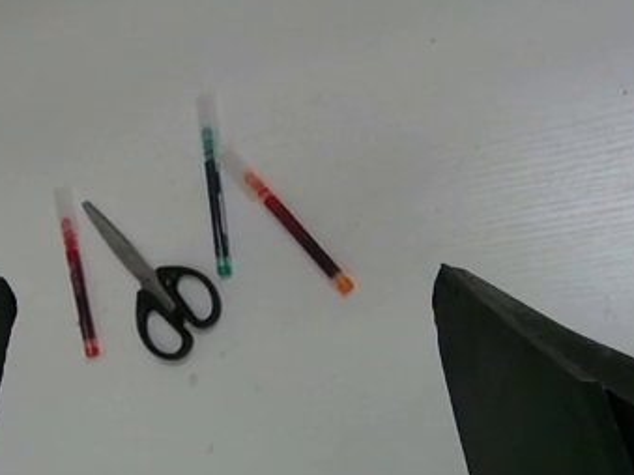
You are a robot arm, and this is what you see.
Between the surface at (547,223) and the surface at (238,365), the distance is 21cm.
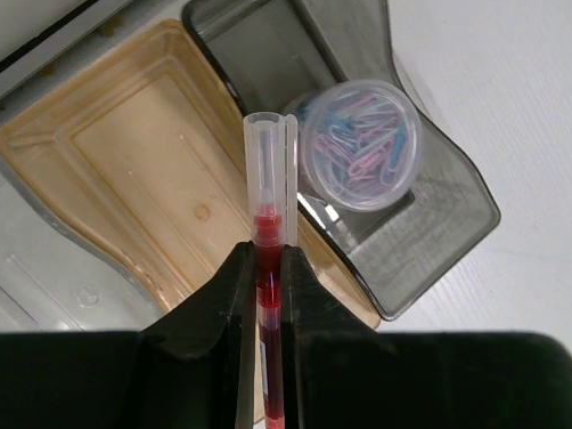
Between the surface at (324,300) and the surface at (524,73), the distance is 26cm.
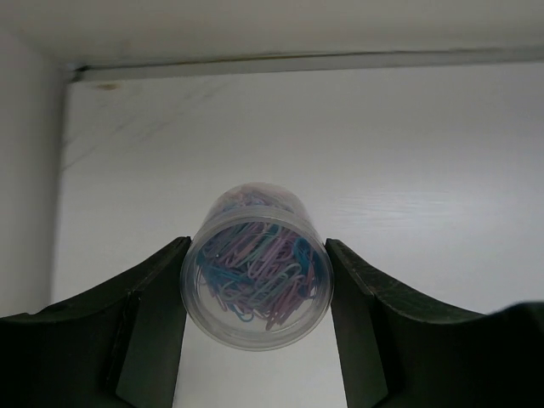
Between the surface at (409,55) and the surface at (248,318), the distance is 45cm.
